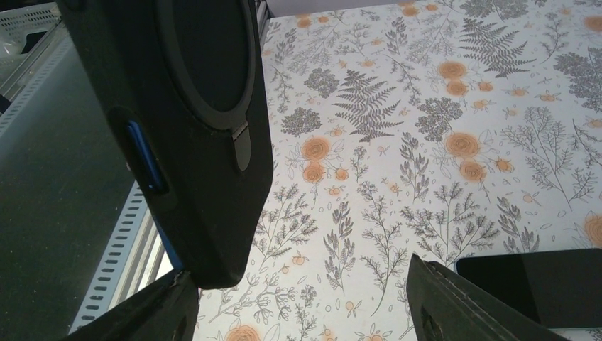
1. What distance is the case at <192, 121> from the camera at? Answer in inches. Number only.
3.2
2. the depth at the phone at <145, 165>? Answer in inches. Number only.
2.8
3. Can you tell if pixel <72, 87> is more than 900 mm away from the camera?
No
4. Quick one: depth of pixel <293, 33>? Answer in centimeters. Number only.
60.2
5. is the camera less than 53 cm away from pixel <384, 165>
Yes
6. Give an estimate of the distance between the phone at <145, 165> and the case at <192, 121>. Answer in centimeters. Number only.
1.7
